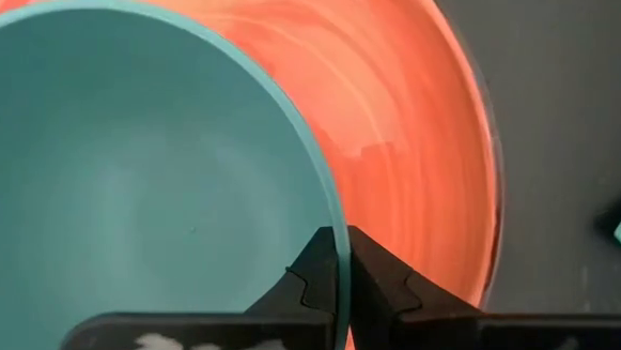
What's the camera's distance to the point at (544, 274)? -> 14.6 cm
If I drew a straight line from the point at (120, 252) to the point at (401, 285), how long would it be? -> 13.0 cm
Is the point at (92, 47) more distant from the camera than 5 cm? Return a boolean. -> True
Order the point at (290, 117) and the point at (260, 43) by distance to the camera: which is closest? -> The point at (290, 117)
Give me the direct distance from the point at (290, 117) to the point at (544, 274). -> 13.2 cm
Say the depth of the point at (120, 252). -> 14.6 cm
